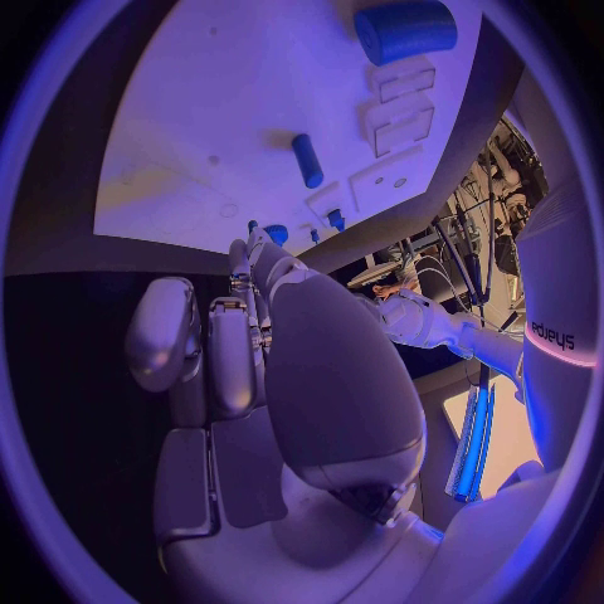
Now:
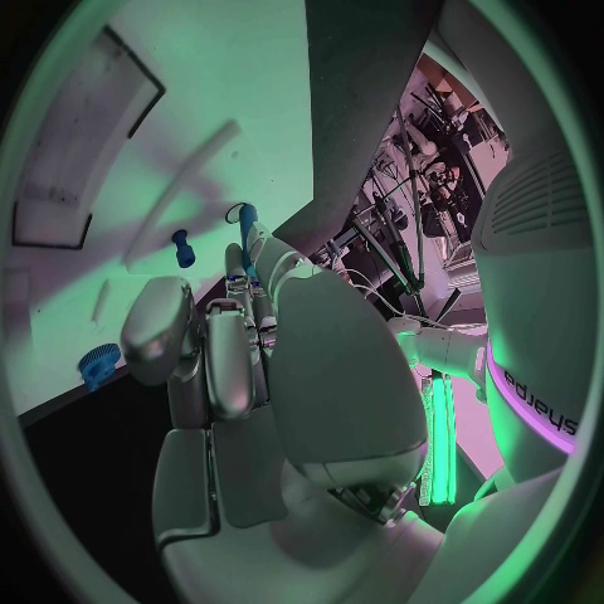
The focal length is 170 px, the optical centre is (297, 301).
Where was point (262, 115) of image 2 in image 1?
[429, 146]
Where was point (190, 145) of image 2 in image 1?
[407, 147]
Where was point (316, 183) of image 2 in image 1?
[430, 183]
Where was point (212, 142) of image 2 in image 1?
[413, 150]
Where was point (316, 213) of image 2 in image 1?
[421, 204]
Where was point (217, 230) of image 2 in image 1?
[387, 188]
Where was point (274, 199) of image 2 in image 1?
[412, 185]
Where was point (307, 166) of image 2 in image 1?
[431, 173]
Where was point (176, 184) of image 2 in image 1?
[395, 158]
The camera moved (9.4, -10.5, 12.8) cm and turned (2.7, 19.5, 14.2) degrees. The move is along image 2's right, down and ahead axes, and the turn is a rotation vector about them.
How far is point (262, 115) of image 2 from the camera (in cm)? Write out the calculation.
Same point in image 1: (429, 146)
Lens distortion: too large to triangulate
Estimated depth ≈ 7.6 cm
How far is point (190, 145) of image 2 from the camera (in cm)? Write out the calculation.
Same point in image 1: (407, 147)
Lens distortion: too large to triangulate
Estimated depth ≈ 6.3 cm
